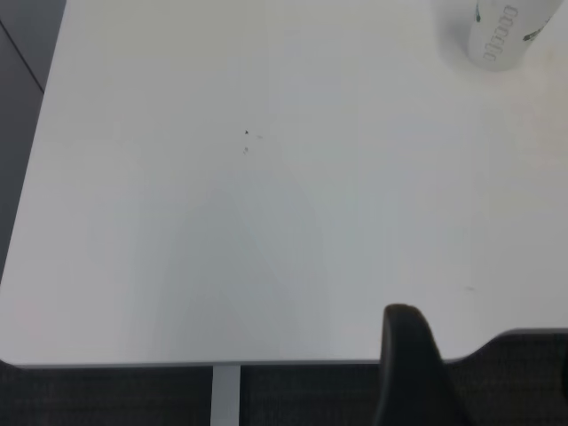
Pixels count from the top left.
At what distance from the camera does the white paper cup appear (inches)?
21.2
